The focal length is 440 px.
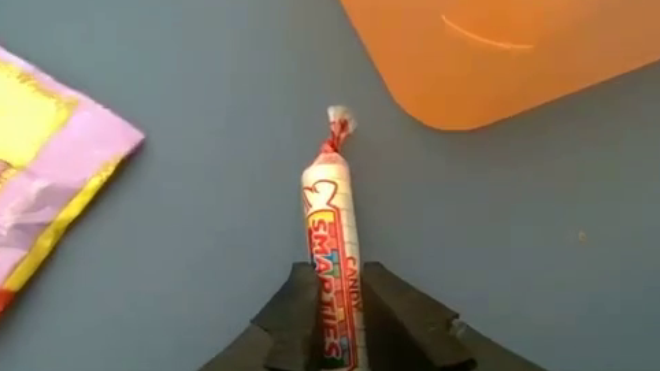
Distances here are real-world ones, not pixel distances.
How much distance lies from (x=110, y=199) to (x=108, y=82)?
3.7 centimetres

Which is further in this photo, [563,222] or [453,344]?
[563,222]

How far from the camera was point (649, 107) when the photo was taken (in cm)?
13.6

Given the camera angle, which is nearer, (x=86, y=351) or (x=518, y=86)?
(x=86, y=351)

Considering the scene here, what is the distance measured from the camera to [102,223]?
0.110 metres

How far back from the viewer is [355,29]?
0.141 meters

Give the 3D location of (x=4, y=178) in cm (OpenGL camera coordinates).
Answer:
(-8.1, 0.2, -10.4)

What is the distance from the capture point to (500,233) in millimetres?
118

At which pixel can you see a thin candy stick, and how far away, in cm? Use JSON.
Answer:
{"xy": [334, 259], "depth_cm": 9.9}

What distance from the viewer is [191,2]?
0.462ft

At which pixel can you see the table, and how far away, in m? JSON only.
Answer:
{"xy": [126, 292], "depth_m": 0.104}

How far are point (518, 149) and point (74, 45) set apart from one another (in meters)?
0.133

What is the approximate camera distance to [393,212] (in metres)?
0.117

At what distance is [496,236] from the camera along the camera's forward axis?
0.117 m

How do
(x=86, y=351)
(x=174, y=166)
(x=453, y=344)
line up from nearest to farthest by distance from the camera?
(x=453, y=344)
(x=86, y=351)
(x=174, y=166)

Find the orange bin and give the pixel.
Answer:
(497, 32)

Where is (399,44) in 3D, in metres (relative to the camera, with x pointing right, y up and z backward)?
(0.018, 0.037, -0.121)

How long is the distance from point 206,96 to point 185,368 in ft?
0.244

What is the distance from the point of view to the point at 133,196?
0.113 metres

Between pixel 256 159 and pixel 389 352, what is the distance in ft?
0.210
